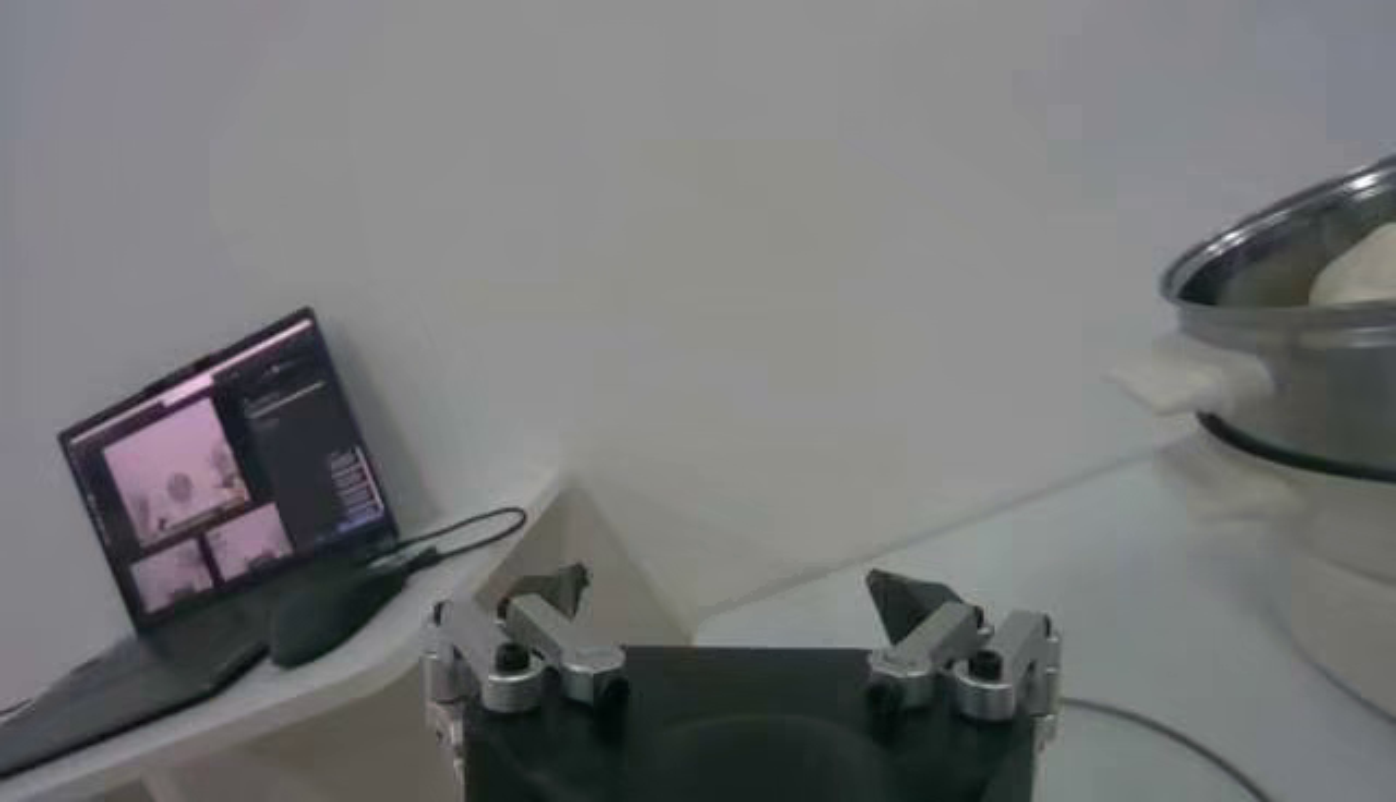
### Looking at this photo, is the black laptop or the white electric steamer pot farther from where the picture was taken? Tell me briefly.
The black laptop.

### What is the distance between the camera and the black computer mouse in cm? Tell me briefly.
48.4 cm from the camera.

